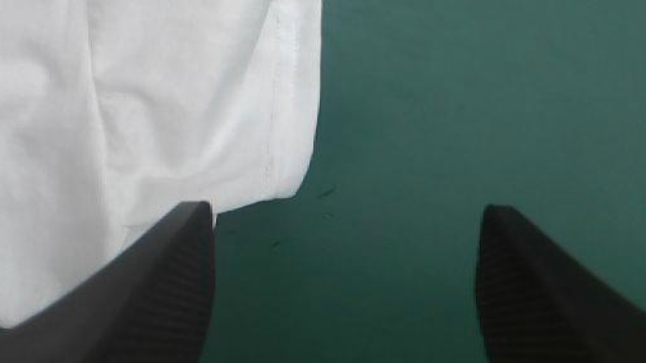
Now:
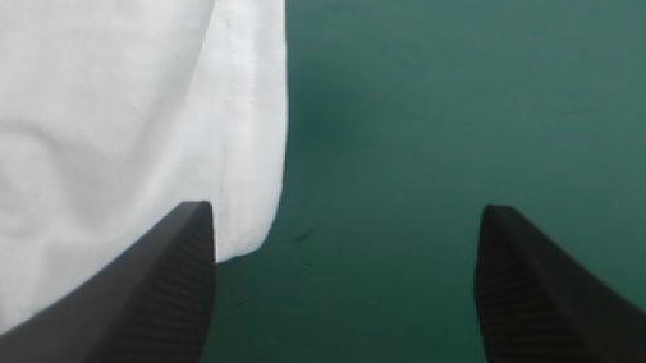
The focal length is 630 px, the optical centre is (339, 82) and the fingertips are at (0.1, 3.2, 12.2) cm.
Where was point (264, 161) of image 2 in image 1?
[300, 126]
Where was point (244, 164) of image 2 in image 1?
[285, 128]
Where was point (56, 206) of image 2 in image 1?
[150, 149]
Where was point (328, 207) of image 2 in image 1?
[349, 167]
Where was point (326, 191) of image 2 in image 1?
[348, 153]
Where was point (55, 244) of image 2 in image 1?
[147, 178]
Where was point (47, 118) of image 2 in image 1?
[147, 82]
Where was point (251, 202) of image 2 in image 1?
[289, 157]
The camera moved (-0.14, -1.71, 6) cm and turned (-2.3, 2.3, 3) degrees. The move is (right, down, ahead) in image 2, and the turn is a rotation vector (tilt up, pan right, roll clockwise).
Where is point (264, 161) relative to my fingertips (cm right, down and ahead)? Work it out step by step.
In image 1: (300, 126)
Lens distortion: small
With the camera's turn undone = (300, 126) rotated by (2.3, -2.3, -3) degrees = (276, 103)
Disparity in y = 103 − 161 = -58 px
Pixels from centre = 103 − 82 = 21 px
Depth = (focal length × move down − pixels from centre × move ahead) ÷ disparity = (630 × (-1.71) − 21 × 6) ÷ (-58) = (-1077.3 − 126) ÷ (-58) = -1203.3 ÷ (-58) = 20.7 cm
Right of the camera = (x − centre x) × depth ÷ focal length = (264 − 339) × 20.7 ÷ 630 = -2.5 cm
Down from the camera = (y − centre y) × depth ÷ focal length = (161 − 82) × 20.7 ÷ 630 = 2.6 cm
Offset = (right, down, depth) − fingertips = (-2.5, 2.6, 20.7) − (0.1, 3.2, 12.2) = (-2.6, -0.6, 8.5) cm
Would closing now pinch that exact spot? no
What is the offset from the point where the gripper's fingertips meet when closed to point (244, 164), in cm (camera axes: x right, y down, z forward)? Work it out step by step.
In image 1: (285, 128)
Lens distortion: small
With the camera's turn undone = (285, 128) rotated by (2.3, -2.3, -3) degrees = (261, 106)
Disparity in y = 106 − 164 = -58 px
Pixels from centre = 106 − 82 = 24 px
Depth = (focal length × move down − pixels from centre × move ahead) ÷ disparity = (630 × (-1.71) − 24 × 6) ÷ (-58) = (-1077.3 − 144) ÷ (-58) = -1221.3 ÷ (-58) = 21.1 cm
Right of the camera = (x − centre x) × depth ÷ focal length = (244 − 339) × 21.1 ÷ 630 = -3.2 cm
Down from the camera = (y − centre y) × depth ÷ focal length = (164 − 82) × 21.1 ÷ 630 = 2.7 cm
Offset = (right, down, depth) − fingertips = (-3.2, 2.7, 21.1) − (0.1, 3.2, 12.2) = (-3.3, -0.5, 8.9) cm
Would closing now pinch that exact spot? no
